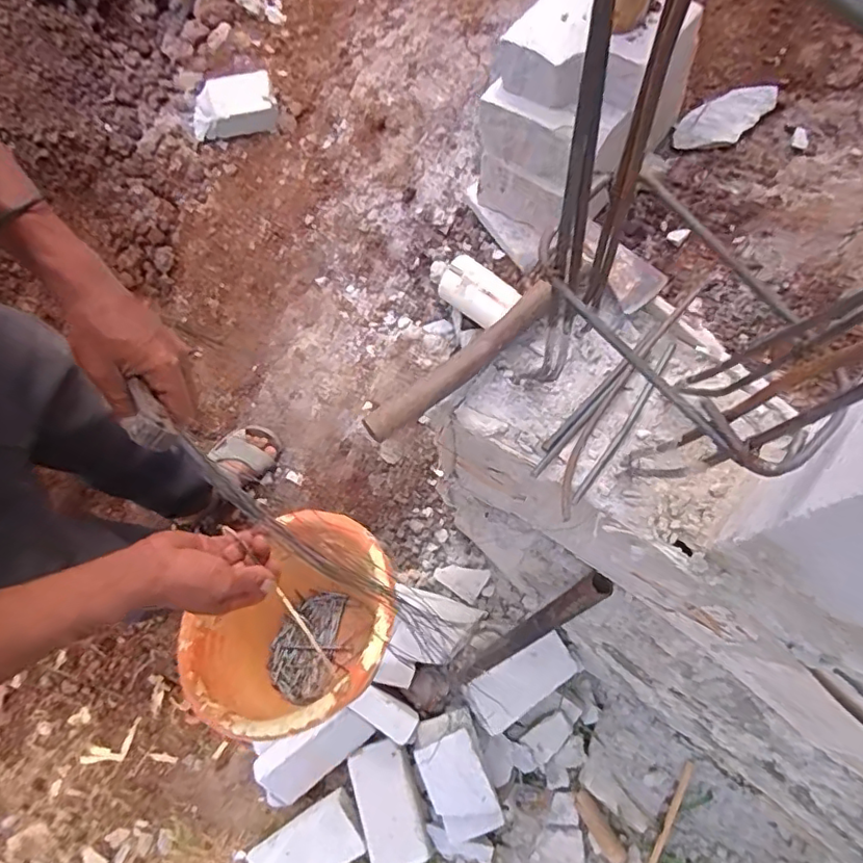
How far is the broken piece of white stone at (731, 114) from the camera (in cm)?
103.5
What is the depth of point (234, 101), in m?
1.225
